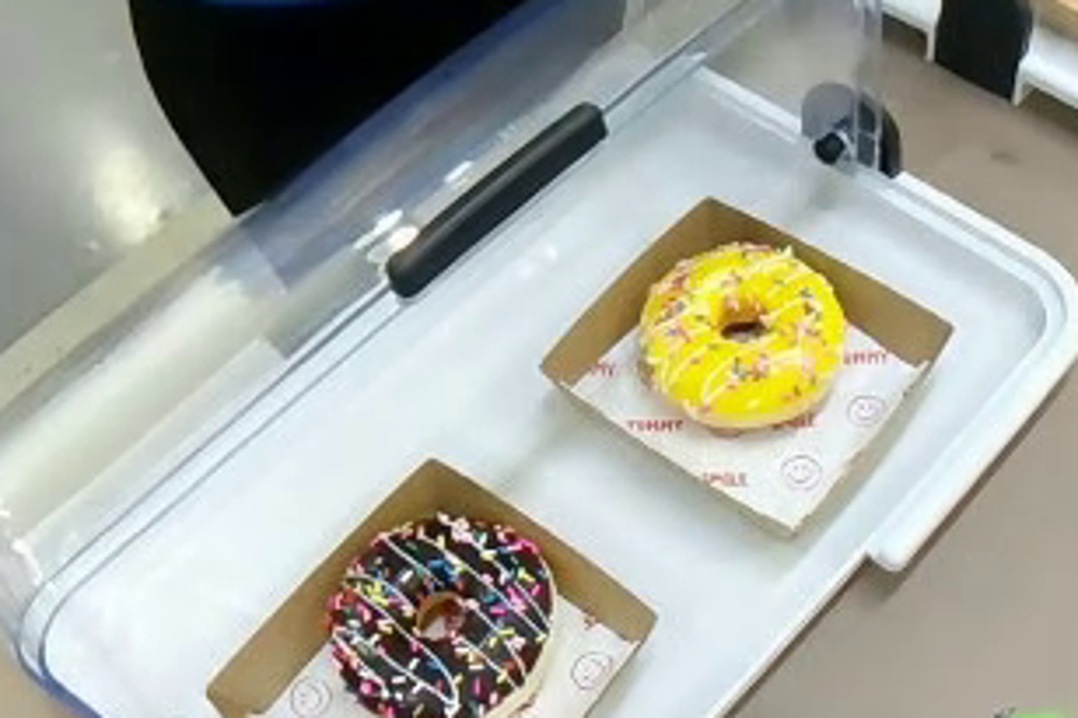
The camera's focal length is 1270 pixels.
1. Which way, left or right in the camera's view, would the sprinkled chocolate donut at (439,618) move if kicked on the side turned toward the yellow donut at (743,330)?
Left
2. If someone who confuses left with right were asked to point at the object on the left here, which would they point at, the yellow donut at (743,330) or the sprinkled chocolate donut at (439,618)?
The yellow donut
